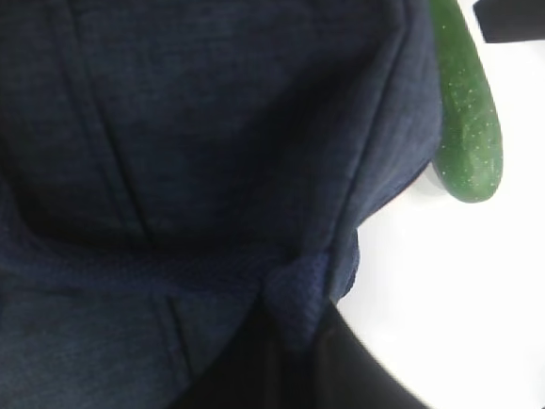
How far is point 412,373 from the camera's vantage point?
0.316 m

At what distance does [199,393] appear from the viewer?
7.3 cm

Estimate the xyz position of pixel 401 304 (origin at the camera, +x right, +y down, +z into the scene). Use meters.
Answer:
(0.087, 0.067, 0.312)

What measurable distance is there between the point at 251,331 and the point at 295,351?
0.010 metres

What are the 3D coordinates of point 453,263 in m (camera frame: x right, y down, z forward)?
(0.127, 0.041, 0.324)

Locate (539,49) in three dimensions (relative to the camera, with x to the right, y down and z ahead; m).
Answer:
(0.195, -0.113, 0.334)

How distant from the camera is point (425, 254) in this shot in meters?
0.317

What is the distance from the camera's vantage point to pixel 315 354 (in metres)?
0.085

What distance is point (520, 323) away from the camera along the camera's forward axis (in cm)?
34.4

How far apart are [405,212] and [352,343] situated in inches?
9.20

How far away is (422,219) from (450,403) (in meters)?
0.132

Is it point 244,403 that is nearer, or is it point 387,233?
point 244,403

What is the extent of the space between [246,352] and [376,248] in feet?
0.759

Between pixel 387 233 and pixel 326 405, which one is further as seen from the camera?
pixel 387 233

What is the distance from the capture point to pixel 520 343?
34.4 cm

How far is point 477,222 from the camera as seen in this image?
329 millimetres

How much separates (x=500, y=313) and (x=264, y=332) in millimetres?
302

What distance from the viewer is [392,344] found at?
0.311 metres

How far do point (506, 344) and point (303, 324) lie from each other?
0.305 meters

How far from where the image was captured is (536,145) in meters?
0.341
